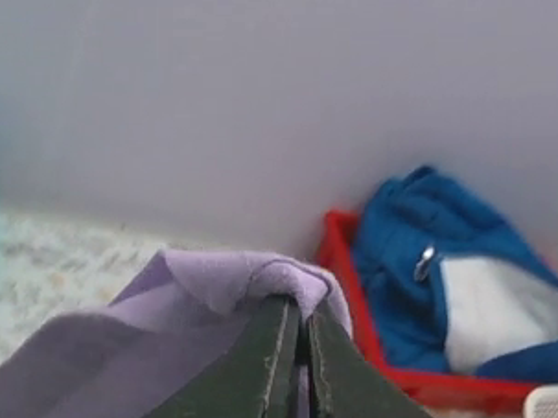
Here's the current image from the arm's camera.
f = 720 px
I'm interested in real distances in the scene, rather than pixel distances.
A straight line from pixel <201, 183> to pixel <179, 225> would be 7.8cm long.
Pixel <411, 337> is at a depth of 94.7cm.
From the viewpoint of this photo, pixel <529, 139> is 102.2cm away.
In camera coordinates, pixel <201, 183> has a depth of 94.9cm.
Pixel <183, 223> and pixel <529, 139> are 50.4cm apart.
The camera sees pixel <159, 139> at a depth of 89.0cm.
